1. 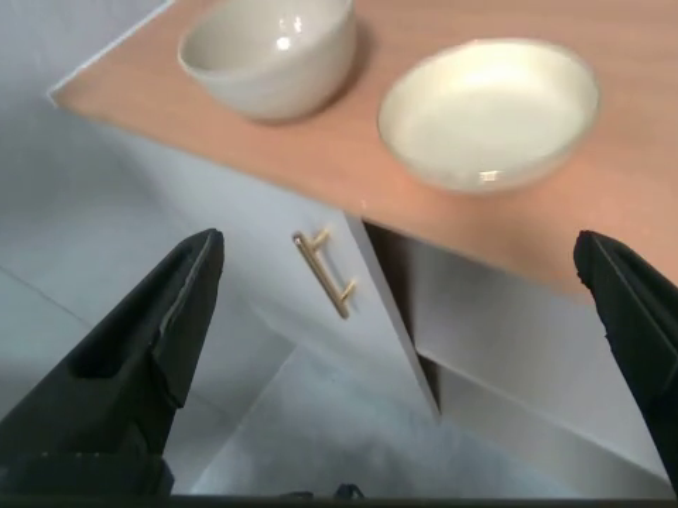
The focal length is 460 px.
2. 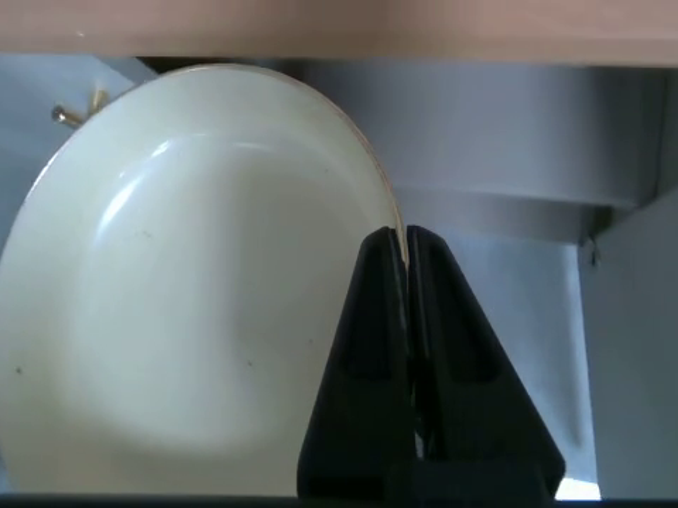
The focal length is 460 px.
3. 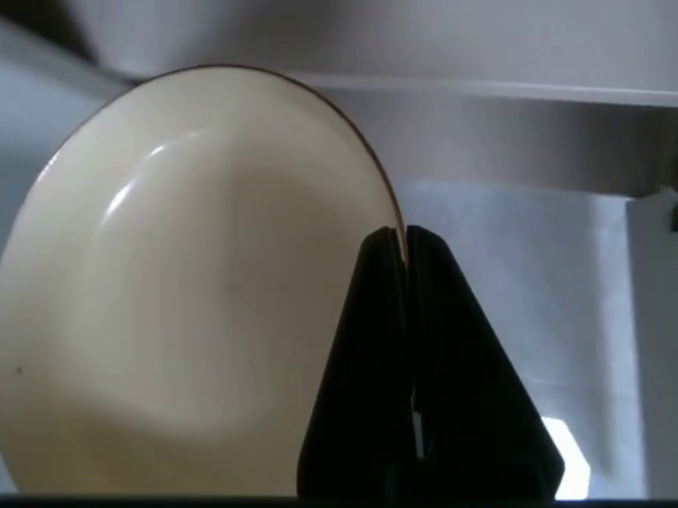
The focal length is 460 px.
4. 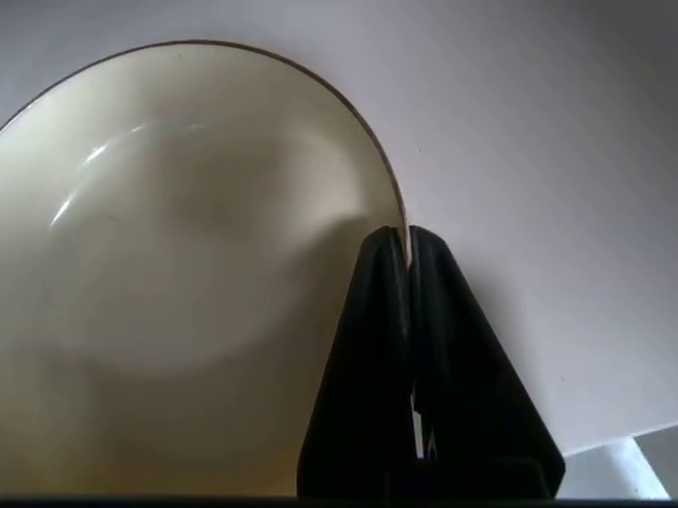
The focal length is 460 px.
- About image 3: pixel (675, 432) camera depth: 14.4 inches.
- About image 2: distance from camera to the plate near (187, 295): 6.4 inches.
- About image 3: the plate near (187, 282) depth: 6.3 inches.
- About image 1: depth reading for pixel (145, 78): 17.5 inches.
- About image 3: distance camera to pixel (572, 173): 17.8 inches.
